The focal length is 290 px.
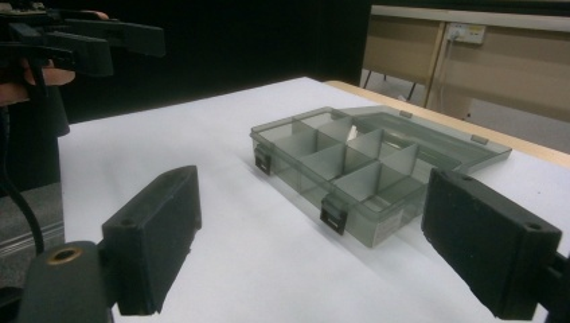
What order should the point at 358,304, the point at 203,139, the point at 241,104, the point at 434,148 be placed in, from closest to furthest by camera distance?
the point at 358,304 < the point at 434,148 < the point at 203,139 < the point at 241,104

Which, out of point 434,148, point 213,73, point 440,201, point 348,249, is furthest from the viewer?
point 213,73

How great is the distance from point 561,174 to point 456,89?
150.2 centimetres

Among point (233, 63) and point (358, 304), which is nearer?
point (358, 304)

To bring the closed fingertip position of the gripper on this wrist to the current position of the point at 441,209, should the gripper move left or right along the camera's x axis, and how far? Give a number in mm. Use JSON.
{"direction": "right", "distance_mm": 33}

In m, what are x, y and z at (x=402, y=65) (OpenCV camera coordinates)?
(0.759, -0.617, 1.870)

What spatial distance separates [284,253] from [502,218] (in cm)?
19.9

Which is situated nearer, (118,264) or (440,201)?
(118,264)

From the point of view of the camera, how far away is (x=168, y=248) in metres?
0.065

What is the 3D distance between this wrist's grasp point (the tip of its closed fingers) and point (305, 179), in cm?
17.3

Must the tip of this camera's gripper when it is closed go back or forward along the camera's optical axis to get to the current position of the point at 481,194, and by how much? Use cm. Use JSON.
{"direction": "back", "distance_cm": 4.5}

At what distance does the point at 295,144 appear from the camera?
341 millimetres

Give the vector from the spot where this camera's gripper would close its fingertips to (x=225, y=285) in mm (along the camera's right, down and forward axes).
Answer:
(-53, 86, 104)

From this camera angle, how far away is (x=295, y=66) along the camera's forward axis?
1.205 meters

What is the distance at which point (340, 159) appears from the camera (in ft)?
1.062

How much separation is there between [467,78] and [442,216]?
1.825m

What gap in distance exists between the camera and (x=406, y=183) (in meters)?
0.266

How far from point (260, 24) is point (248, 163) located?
812 mm

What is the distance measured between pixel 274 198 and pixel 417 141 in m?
0.230

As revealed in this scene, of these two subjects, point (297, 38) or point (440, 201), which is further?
point (297, 38)

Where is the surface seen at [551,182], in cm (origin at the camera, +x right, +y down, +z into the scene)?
(30.4, 2.4, 33.0)

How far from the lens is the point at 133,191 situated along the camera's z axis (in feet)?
1.048

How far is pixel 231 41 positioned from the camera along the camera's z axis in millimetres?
973

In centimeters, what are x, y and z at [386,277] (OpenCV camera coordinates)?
(7.8, 8.9, 22.2)

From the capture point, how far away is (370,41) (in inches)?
79.79

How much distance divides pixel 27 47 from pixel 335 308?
0.894ft

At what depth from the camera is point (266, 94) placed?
1.937ft
